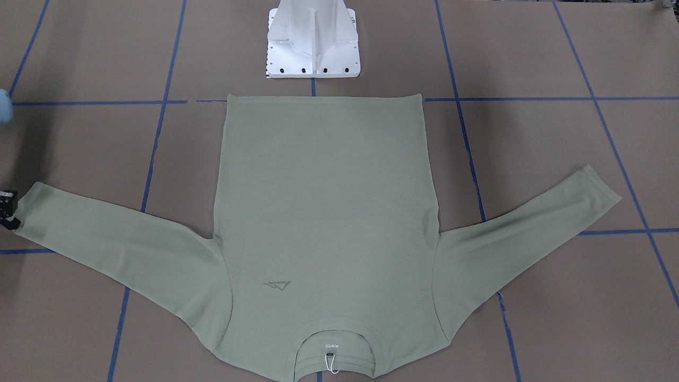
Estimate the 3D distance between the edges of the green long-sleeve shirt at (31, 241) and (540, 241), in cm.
114.4
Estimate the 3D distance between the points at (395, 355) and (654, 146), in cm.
90.0
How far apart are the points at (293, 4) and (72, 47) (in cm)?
65.5
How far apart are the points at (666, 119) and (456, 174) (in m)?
0.646
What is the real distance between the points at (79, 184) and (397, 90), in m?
0.833
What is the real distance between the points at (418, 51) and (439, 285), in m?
0.689
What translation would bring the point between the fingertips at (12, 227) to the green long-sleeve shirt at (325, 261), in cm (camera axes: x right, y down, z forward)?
68.6, 7.6, 1.1
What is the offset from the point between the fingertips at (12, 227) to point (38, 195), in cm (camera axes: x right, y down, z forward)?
2.5, -7.0, 4.0
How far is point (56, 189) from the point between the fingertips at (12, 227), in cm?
11.4
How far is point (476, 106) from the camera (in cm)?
101.6
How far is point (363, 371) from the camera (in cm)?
72.2
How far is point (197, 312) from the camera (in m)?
0.746
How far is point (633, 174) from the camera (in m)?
0.953
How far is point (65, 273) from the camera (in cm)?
78.1
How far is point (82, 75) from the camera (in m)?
1.001
